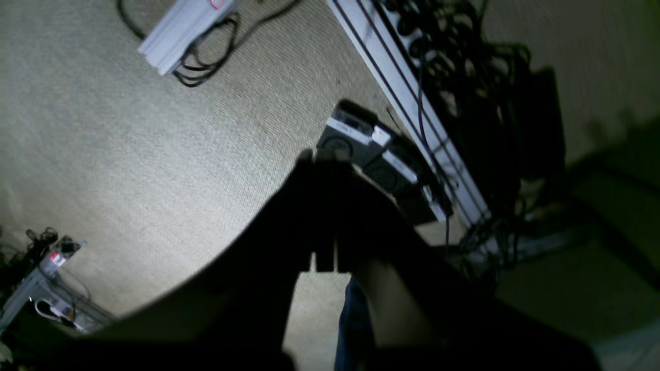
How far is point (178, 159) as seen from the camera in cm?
65.3

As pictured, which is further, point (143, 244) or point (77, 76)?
point (143, 244)

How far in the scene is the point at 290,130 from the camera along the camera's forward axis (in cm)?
58.5

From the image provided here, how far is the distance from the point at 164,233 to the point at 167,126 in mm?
338

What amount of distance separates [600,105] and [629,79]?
0.054 meters

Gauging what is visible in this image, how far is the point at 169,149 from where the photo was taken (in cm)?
64.2

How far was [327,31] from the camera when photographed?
48.3cm

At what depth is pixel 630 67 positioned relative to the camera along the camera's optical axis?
466 mm

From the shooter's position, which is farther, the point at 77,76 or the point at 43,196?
the point at 43,196

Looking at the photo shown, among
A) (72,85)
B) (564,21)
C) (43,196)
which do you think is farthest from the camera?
(43,196)

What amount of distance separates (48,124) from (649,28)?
1187 mm

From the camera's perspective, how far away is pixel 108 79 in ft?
1.874

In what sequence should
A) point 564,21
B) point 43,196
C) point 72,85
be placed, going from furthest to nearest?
point 43,196 > point 72,85 > point 564,21

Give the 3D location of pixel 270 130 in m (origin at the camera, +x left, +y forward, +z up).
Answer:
(0.125, 0.591, 0.116)

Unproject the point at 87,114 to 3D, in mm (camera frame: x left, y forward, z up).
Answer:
(540, 621, 158)

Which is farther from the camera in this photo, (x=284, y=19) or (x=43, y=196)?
(x=43, y=196)

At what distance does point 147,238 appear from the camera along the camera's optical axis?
2.675 ft

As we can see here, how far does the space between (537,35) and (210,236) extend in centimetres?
83.4

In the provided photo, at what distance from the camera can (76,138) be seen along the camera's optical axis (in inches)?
25.91

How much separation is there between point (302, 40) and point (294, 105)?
0.117 metres

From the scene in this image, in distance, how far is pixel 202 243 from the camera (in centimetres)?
79.7

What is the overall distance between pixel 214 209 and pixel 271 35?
1.445ft

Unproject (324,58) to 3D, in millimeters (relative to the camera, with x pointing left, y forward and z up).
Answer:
(11, 506, 227)
